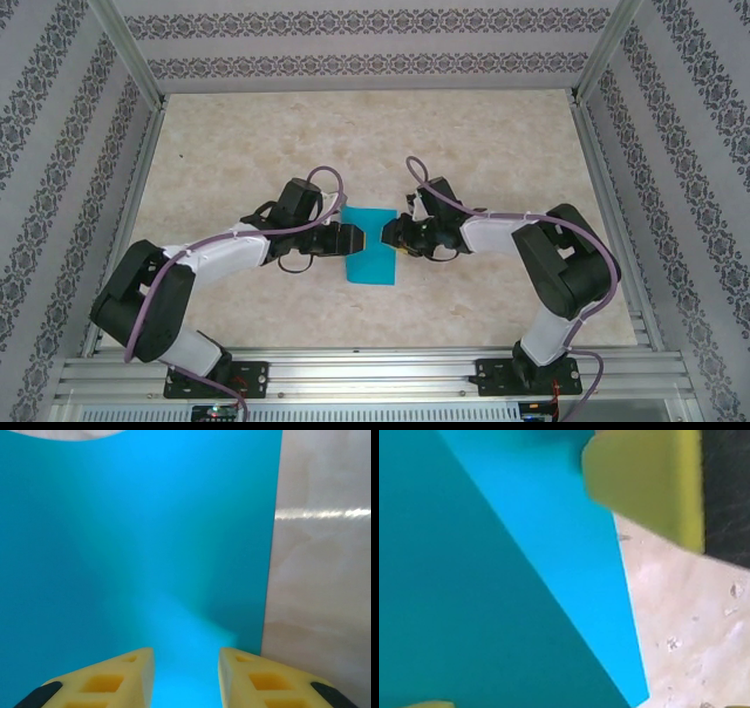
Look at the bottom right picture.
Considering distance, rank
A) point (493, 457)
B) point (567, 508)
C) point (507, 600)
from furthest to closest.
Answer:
point (567, 508) → point (493, 457) → point (507, 600)

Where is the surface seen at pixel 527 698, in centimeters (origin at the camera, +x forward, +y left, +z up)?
(9.5, 0.6, -2.2)

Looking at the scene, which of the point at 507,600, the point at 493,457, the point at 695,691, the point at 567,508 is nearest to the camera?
the point at 507,600

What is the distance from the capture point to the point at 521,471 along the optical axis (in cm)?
16.4

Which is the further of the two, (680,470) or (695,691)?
(695,691)

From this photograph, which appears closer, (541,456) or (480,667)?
(480,667)

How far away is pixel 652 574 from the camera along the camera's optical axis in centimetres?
21.0

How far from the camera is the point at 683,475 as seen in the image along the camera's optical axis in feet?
0.362

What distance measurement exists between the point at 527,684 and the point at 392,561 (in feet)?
0.100

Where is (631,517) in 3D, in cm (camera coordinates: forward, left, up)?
(12.5, -1.5, 1.2)

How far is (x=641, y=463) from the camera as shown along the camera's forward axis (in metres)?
0.118

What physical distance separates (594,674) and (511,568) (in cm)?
2.2

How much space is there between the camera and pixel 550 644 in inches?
3.63

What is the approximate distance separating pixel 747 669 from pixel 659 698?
6.3 cm

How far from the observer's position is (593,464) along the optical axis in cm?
13.1

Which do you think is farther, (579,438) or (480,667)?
(579,438)

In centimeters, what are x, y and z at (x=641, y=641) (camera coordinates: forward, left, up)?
(20.9, -2.9, -2.7)

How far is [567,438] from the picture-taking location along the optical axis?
176 millimetres

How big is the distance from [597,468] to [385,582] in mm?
58

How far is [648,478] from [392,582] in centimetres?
5.6

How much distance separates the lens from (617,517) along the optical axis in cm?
19.8

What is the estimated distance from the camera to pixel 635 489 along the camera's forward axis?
12.1 cm
